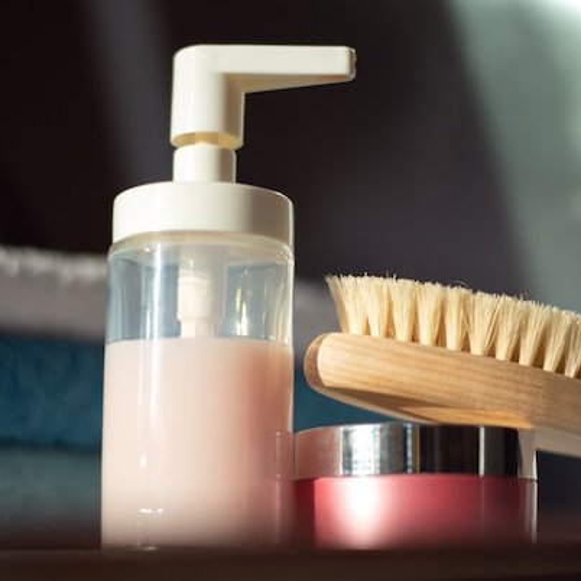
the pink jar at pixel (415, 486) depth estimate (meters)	0.536
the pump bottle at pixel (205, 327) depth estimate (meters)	0.560
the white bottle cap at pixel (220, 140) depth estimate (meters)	0.584
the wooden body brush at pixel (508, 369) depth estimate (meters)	0.548
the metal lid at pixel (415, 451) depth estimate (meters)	0.538
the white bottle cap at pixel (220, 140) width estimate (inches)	2.1
